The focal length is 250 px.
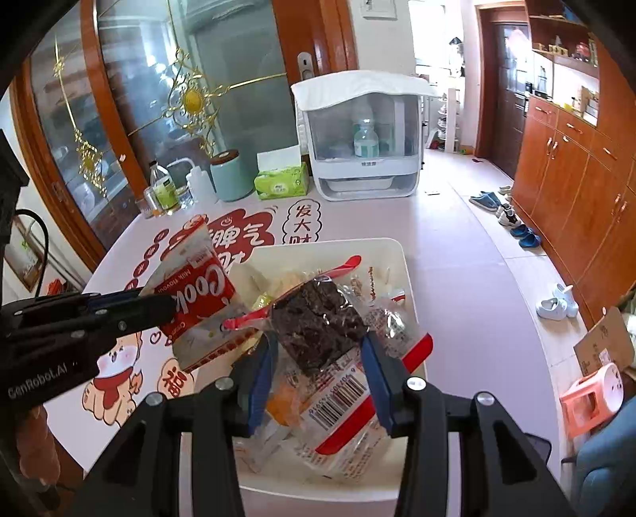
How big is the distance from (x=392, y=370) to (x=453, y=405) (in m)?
0.03

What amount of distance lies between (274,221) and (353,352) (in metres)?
0.48

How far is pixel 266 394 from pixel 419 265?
37.8cm

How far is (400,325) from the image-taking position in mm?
128

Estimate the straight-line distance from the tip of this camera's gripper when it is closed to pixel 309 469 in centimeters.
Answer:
20.8

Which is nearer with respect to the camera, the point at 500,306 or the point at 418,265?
the point at 500,306

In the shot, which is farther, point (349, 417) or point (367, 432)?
point (367, 432)

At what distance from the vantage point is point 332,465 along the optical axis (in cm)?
17.2

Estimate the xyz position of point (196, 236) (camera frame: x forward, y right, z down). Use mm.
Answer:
(126, -70, -21)

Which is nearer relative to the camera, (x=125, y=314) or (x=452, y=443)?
(x=125, y=314)

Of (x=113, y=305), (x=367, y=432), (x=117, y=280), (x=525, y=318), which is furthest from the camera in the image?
(x=117, y=280)

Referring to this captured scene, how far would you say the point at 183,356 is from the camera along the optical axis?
0.415 ft

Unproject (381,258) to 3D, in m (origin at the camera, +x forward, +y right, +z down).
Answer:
(0.351, 0.092, -0.023)

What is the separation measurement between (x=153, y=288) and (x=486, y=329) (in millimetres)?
402

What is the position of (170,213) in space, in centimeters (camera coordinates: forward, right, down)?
(69.5, -50.1, -20.5)

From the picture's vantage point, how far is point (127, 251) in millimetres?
603

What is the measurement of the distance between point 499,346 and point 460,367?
0.08m

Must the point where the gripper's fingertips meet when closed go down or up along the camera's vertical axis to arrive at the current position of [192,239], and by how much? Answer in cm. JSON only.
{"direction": "up", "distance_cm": 5.6}

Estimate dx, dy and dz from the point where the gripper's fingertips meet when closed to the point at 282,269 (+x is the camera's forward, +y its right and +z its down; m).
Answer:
(0.252, -0.058, -0.044)

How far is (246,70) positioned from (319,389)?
740 mm

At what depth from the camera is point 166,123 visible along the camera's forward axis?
554mm

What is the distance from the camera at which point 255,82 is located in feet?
1.65

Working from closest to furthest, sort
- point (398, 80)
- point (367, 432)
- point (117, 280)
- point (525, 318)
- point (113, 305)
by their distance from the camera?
point (113, 305)
point (367, 432)
point (525, 318)
point (398, 80)
point (117, 280)

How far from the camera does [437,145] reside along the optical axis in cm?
251.2

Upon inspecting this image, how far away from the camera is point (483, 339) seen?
0.29 m

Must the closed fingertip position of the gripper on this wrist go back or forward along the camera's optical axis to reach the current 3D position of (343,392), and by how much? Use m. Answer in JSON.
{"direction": "back", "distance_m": 0.024}

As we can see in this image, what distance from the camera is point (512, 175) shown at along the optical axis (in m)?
1.90
